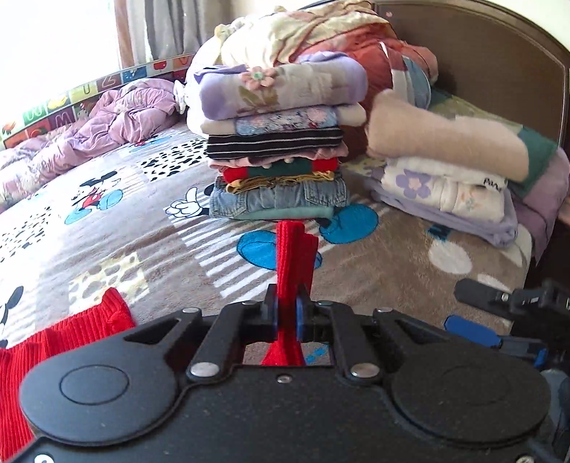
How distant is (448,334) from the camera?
0.239 feet

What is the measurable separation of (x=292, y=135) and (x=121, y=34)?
167.0 cm

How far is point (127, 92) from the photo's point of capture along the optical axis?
3.809ft

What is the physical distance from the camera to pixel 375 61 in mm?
548

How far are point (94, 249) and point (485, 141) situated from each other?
0.66 m

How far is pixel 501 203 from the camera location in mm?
307

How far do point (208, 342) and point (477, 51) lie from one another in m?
0.97

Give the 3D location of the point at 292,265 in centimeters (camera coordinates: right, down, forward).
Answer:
(0.4, 1.7, 13.2)

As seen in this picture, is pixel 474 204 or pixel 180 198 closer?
pixel 474 204

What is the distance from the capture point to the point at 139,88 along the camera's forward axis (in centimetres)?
116.1

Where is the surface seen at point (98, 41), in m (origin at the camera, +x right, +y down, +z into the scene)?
(-1.211, -1.224, 1.097)

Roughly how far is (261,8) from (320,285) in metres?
1.71

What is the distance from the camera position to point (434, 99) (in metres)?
0.61

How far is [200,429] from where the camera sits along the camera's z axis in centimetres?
4.1

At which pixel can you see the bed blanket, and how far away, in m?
(114, 245), 0.423 m

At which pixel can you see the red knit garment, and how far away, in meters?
(293,259), 0.132 meters

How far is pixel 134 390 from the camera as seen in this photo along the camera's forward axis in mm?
47

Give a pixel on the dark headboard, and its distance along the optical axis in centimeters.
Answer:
(484, 60), 52.9 centimeters

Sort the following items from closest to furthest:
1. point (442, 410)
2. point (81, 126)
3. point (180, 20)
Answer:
point (442, 410) < point (81, 126) < point (180, 20)

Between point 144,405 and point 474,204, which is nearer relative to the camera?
point 144,405
